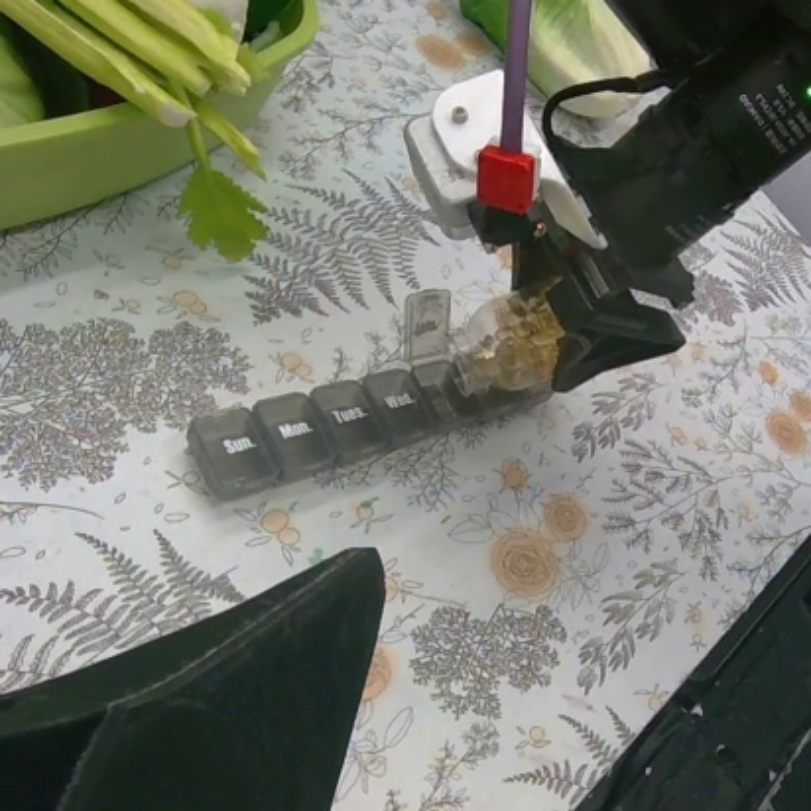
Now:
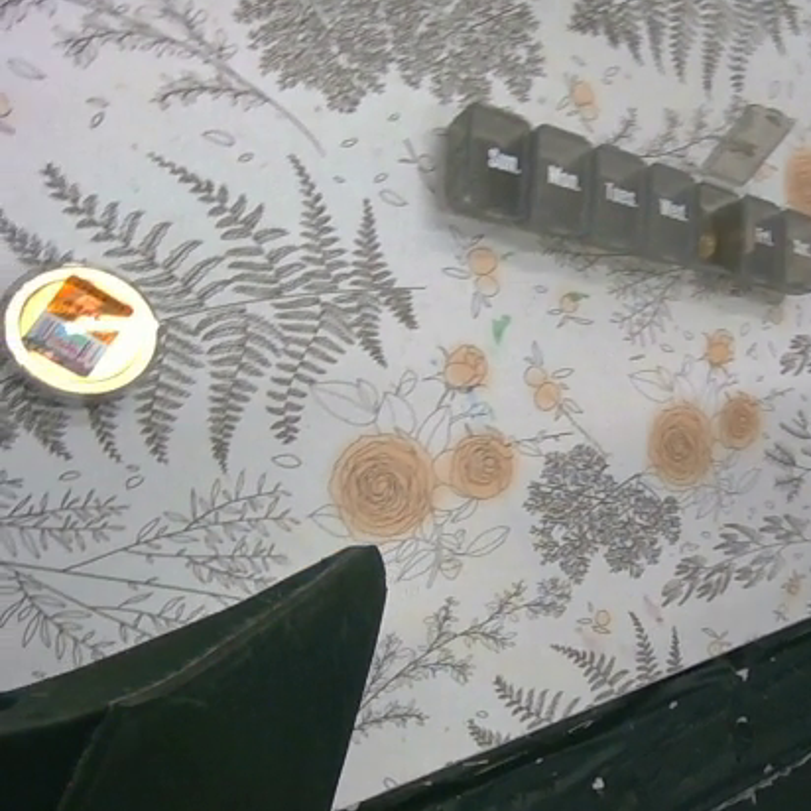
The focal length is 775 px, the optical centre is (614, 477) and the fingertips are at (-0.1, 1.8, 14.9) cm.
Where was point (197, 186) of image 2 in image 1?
[10, 595]
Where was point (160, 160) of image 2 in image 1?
out of view
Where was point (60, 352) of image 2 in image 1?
out of view
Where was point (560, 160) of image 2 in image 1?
[285, 418]
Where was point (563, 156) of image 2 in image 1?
[288, 413]
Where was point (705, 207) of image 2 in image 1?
[429, 383]
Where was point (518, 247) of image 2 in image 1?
[299, 494]
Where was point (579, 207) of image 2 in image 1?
[320, 441]
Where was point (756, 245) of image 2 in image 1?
[477, 386]
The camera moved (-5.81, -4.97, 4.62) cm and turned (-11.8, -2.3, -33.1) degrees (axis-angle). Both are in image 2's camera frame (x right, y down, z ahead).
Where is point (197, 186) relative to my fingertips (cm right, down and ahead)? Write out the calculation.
Match in image 1: (10, 595)
Lens distortion: small
With the camera's turn undone = (10, 595) rotated by (11.8, 2.3, 33.1) degrees = (116, 100)
Disparity in y = 100 - 186 = -86 px
Pixels from centre = 100 - 477 = -377 px
Depth = (focal length * move down - pixels from centre * move ahead) / disparity = (775 * (-4.97) - (-377) * 4.62) / (-86) = (-3851.75 - (-1741.74)) / (-86) = -2110.01 / (-86) = 24.5 cm
Right of the camera: about -13.4 cm
Down from the camera: about -9.3 cm
From the fingertips = (right, down, depth) - fingertips = (-13.4, -9.3, 24.5) - (-0.1, 1.8, 14.9) = (-13.3, -11.1, 9.6) cm
Between the fingers? no
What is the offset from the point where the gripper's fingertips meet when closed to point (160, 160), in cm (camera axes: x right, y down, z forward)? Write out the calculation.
Match in image 1: out of view, so can't triangulate
Depth by eye: about 24.2 cm
Right of the camera: about -14.4 cm
Down from the camera: about -10.1 cm
From the fingertips = (right, down, depth) - fingertips = (-14.4, -10.1, 24.2) - (-0.1, 1.8, 14.9) = (-14.3, -11.9, 9.3) cm
Between the fingers? no
